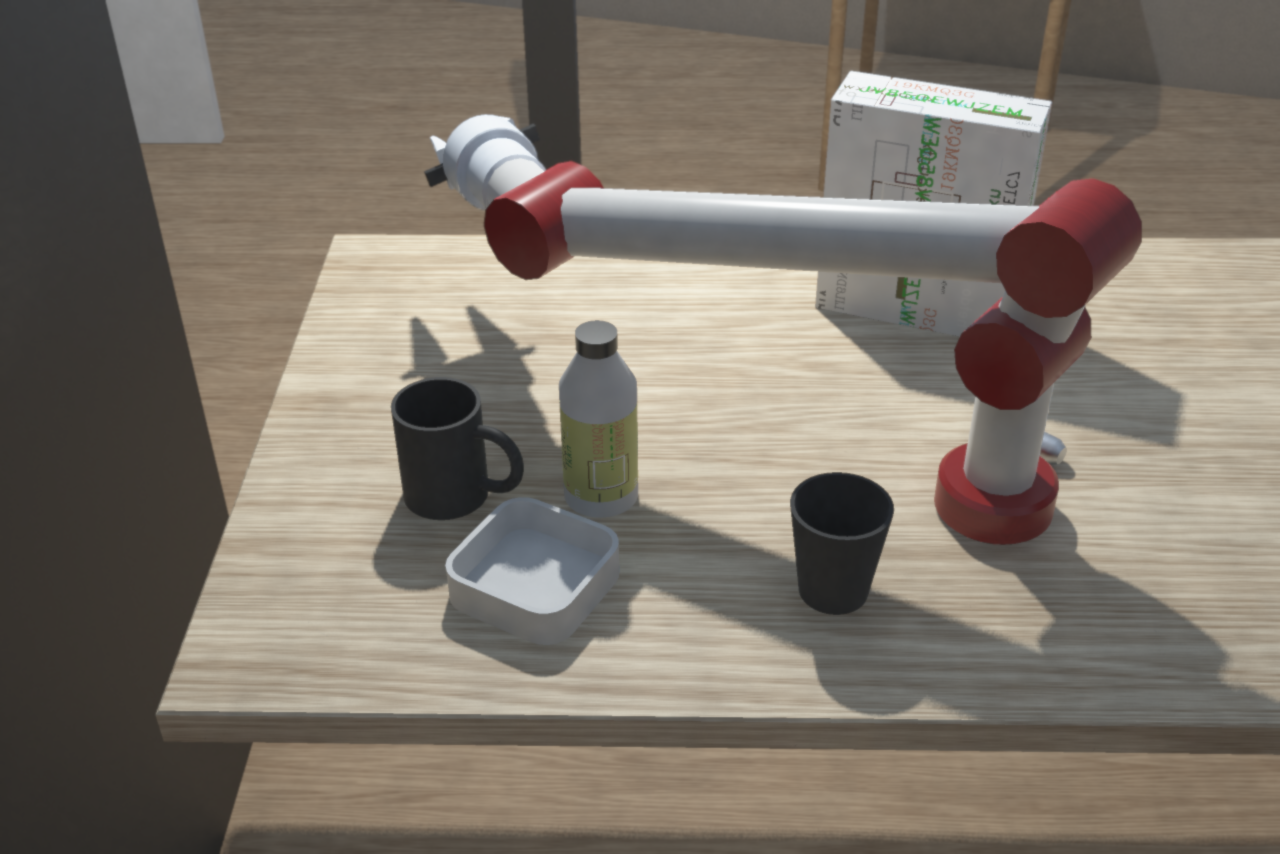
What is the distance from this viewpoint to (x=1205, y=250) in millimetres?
1380

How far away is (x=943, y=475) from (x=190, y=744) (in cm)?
89.1

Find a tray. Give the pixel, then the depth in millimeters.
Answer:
(533, 570), 1032 millimeters

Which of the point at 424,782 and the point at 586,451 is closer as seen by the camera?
the point at 586,451

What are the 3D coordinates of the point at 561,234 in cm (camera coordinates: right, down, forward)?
(-5.7, -14.1, 106.1)

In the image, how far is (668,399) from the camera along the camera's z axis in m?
1.198

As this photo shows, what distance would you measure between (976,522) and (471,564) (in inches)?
14.30

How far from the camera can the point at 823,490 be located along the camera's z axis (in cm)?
100.0

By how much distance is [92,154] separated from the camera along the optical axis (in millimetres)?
1261

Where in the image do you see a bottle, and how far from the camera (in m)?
(599,425), 1.028 m

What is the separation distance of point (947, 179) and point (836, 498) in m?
0.330

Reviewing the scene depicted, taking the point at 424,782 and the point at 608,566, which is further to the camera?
the point at 424,782

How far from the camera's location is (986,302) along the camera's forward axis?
123.7 centimetres

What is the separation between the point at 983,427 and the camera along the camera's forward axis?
3.351ft

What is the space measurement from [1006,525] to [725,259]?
10.90 inches

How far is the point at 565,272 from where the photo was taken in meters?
1.357

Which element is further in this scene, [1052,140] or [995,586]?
[1052,140]

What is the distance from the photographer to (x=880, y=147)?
46.86 inches

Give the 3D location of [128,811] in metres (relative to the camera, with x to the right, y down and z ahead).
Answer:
(-0.479, 0.360, 1.356)
